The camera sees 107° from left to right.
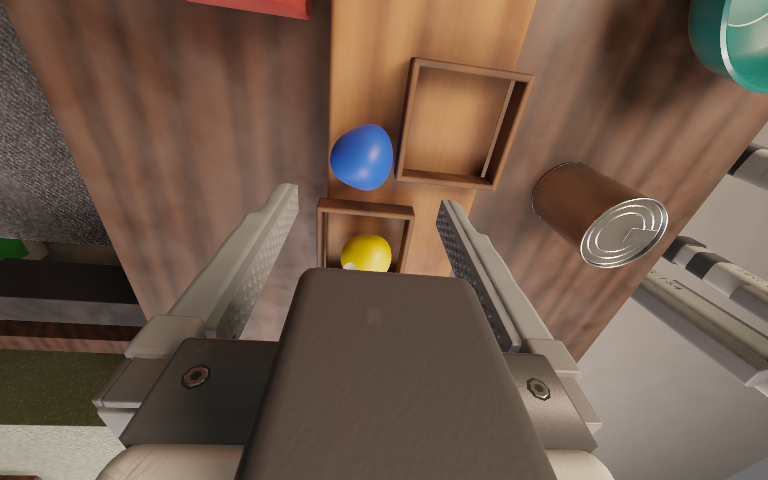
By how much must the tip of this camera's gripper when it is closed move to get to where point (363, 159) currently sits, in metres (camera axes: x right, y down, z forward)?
(-0.005, -0.033, 0.023)

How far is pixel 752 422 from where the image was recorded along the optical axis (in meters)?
2.271

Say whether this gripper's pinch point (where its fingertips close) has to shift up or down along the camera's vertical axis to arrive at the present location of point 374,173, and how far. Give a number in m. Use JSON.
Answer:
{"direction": "up", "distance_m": 0.025}

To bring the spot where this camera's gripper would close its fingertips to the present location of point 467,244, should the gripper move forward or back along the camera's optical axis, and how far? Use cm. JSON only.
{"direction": "back", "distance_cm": 4.0}

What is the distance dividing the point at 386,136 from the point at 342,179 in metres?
0.043

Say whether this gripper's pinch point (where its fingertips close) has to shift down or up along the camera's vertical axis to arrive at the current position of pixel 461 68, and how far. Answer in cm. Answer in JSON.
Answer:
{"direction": "up", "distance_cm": 8.9}

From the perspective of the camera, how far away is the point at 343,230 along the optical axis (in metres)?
0.269

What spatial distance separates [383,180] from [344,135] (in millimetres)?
41

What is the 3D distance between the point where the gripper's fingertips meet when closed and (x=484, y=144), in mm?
123

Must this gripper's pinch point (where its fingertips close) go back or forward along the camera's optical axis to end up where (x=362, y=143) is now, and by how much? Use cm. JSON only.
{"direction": "forward", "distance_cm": 2.3}

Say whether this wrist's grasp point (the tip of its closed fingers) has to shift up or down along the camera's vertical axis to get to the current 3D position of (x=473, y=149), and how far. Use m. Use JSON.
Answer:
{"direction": "up", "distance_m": 0.053}

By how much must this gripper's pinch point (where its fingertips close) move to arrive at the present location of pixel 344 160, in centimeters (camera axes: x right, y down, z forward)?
(-1.9, -3.3, 2.7)

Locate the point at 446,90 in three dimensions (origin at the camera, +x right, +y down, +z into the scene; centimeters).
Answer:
(4.5, -10.8, 20.9)

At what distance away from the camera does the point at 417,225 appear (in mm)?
269

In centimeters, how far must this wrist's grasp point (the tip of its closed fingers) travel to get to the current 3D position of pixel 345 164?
4.5

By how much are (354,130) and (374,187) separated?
0.136 feet

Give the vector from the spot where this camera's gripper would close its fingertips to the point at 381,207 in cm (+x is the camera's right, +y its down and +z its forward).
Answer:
(0.6, -0.7, 7.8)

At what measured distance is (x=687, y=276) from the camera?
4.580ft

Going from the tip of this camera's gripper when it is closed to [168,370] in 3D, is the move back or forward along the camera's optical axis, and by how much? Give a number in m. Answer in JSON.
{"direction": "back", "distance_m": 0.114}

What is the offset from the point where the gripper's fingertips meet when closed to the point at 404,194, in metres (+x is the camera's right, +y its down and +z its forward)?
(0.026, -0.020, 0.084)
